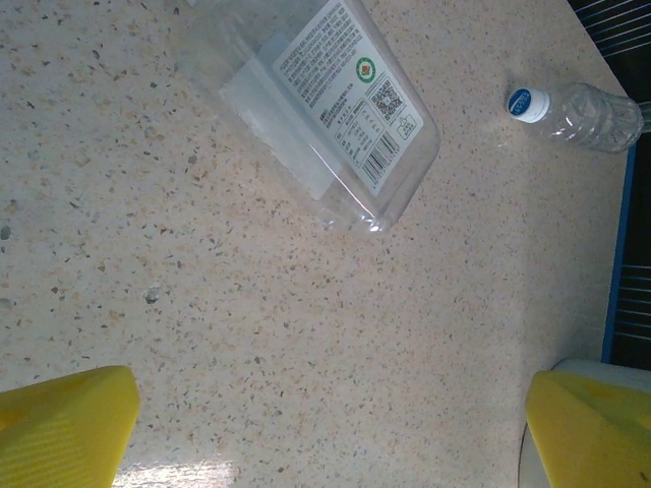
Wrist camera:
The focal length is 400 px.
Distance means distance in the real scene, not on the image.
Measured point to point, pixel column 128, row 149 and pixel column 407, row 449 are 29.4 cm apart.
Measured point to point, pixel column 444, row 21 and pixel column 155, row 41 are 24.1 cm apart.
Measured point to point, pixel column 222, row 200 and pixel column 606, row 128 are 39.6 cm apart.
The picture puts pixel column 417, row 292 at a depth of 31.7 cm.
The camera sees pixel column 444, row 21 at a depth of 32.5 cm.
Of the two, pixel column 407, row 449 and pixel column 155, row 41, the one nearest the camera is pixel column 155, row 41.
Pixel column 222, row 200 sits 21.4 cm from the camera.
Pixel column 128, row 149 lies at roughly 18.5 cm from the camera.
